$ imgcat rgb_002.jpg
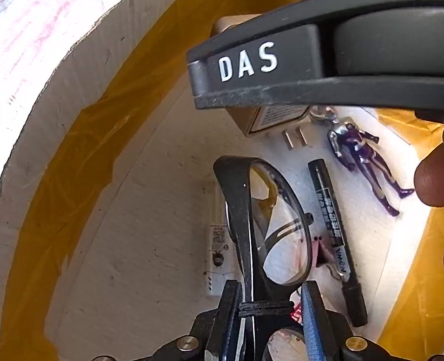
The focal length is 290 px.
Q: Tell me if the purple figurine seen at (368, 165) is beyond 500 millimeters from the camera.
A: no
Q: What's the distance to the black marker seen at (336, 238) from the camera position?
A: 195 millimeters
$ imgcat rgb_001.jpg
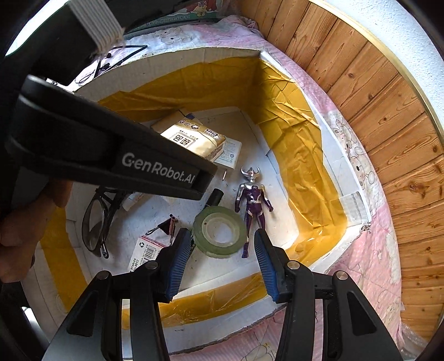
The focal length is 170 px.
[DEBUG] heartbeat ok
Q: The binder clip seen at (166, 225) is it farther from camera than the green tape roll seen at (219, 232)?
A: yes
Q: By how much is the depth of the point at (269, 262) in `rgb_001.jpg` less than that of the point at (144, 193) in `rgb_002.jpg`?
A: 109 millimeters
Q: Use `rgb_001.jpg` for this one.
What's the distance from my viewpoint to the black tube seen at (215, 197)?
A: 204 millimeters
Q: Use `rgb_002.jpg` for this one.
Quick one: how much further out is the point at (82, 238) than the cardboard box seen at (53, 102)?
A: 75 millimeters
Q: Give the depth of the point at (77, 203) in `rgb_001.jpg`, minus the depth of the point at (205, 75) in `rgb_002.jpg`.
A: 108 millimeters
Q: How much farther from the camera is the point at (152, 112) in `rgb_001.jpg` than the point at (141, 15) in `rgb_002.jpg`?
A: 84 millimeters
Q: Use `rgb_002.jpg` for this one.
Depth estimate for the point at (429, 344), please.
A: 123 millimeters
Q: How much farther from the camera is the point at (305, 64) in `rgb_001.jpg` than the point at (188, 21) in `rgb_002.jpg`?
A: 178 millimeters
